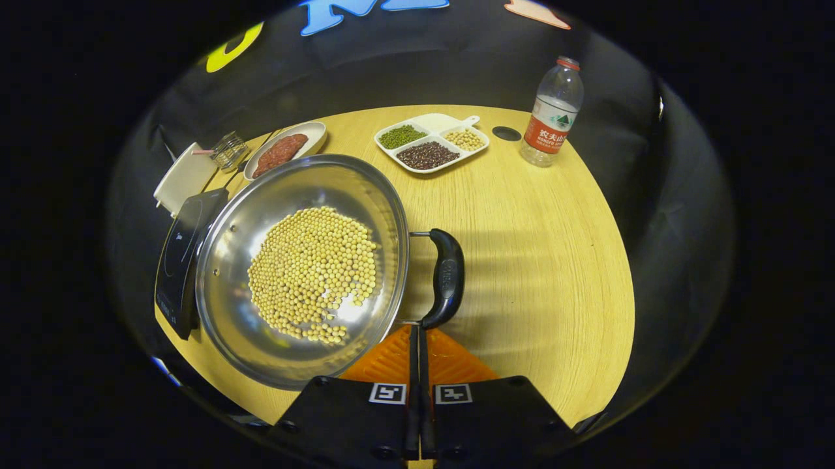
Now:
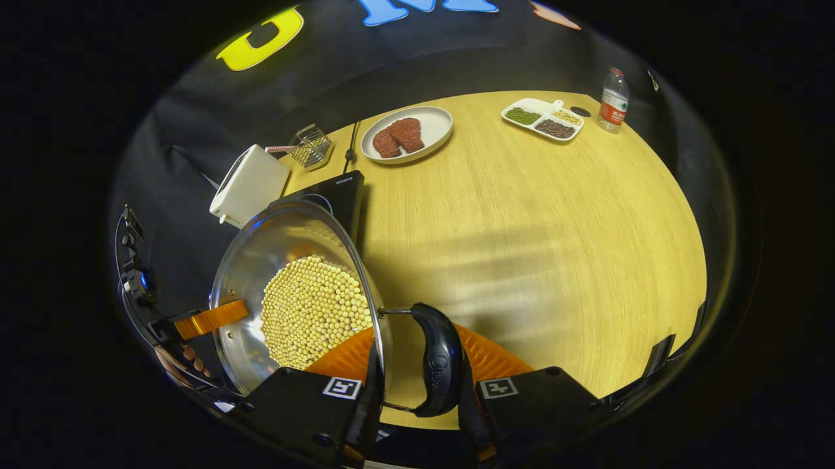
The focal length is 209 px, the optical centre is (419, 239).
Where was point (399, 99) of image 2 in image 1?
[315, 110]
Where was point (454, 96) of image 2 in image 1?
[368, 109]
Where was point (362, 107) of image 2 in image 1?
[284, 115]
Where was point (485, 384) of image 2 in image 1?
on the gripper
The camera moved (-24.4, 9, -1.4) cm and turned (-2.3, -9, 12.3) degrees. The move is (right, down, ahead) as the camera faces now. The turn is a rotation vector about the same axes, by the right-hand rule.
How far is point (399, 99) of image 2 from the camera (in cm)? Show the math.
Match in image 1: (315, 110)
Lens distortion: too large to triangulate
Depth ≈ 46.6 cm
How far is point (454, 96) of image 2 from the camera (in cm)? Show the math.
Match in image 1: (368, 109)
Lens distortion: too large to triangulate
Depth ≈ 45.6 cm
